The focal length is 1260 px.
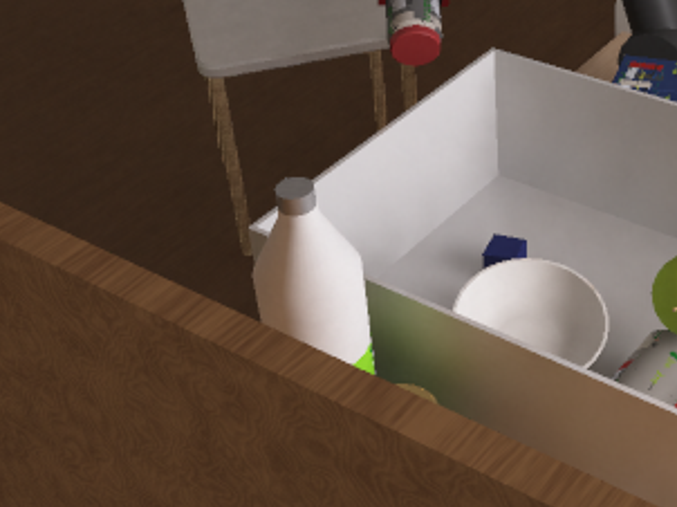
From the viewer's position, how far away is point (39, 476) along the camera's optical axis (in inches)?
29.22

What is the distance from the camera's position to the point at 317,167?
9.705 feet

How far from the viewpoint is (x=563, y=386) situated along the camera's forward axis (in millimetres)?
998

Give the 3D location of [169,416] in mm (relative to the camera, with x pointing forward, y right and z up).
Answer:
(591, -78, -75)

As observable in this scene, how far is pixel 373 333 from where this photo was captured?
1.135m

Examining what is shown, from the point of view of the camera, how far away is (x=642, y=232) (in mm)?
1379

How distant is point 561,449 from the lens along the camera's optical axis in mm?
1044

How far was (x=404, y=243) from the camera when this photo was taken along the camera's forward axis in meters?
1.386

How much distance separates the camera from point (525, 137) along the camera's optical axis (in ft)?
4.710

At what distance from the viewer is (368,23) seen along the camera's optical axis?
2512 mm
